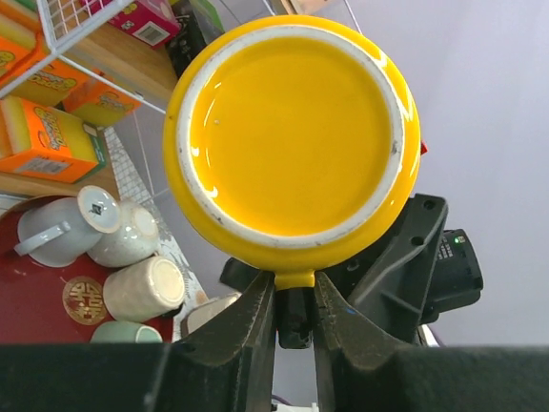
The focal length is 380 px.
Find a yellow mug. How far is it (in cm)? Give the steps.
Position in the image: (293, 140)
Edge pixels: (219, 247), (364, 37)
Apparent size = √((364 - 219)² + (247 - 37)²) = 255 px
True size ≈ 7.8 cm
Depth = focal length · true size / apparent size = 380 · 7.8 / 255 = 11.6 cm
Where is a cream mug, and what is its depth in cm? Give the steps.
Position in the image: (55, 233)
Edge pixels: (55, 201), (78, 255)
Apparent size = √((78 - 55)² + (255 - 201)²) = 59 px
True size ≈ 7.5 cm
Depth = focal length · true size / apparent size = 380 · 7.5 / 59 = 48.3 cm
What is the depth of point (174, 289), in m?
0.569
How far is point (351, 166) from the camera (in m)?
0.113
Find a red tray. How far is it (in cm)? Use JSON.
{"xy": [50, 305], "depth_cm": 46.7}
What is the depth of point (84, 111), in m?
0.581
